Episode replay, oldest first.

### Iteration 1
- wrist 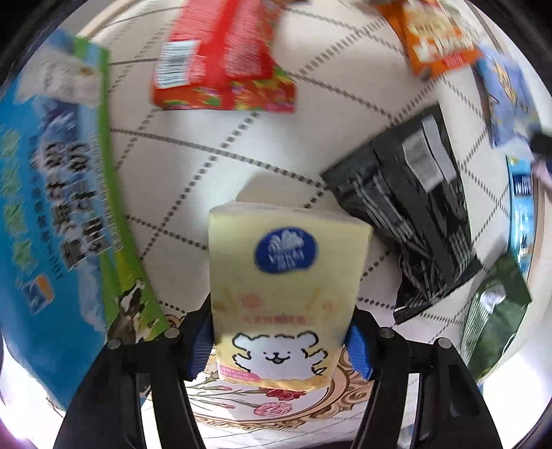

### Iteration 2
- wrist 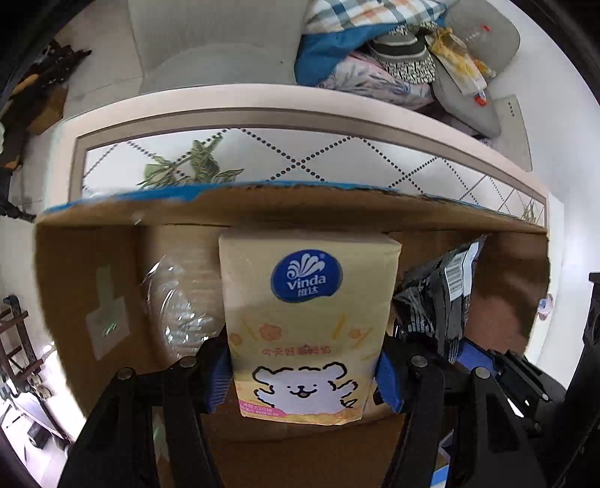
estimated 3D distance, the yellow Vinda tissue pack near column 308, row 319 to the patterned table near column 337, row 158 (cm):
14.4
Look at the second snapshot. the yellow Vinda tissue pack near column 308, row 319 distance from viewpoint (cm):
8.2
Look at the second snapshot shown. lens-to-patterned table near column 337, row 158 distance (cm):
17.8
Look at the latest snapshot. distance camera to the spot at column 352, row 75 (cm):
53.3
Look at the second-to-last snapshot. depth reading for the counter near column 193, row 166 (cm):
8.6
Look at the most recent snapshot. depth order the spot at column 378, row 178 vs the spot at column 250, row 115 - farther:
spot at column 378, row 178
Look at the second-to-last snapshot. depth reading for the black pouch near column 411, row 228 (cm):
8.4
